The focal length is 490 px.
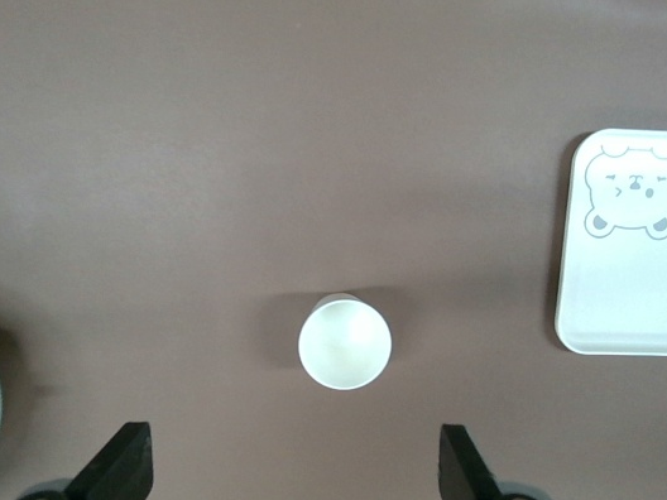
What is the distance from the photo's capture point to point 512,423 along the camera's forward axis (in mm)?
509

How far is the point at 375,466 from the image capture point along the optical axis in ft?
1.669

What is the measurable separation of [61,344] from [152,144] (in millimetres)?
219

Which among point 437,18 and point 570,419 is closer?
point 437,18

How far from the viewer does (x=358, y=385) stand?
409 millimetres

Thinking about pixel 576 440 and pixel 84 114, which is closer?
pixel 84 114

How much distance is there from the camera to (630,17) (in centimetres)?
46.7

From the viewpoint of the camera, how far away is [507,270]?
49.0 centimetres

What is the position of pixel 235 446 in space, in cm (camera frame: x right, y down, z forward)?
(-10.2, 20.4, 50.0)

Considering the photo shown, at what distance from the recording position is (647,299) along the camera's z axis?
0.497 m

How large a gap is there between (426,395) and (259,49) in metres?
0.376

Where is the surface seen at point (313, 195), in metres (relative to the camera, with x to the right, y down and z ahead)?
(-0.019, -0.053, 0.474)

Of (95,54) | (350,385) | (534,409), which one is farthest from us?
(534,409)

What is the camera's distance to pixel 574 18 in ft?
1.524

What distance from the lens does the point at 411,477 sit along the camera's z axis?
1.679 feet

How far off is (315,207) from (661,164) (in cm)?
34.0

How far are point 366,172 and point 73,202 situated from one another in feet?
0.926

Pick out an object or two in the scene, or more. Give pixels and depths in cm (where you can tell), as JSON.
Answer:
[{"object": "tray", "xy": [652, 297], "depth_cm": 49.7}, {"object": "cup", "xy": [346, 341]}]
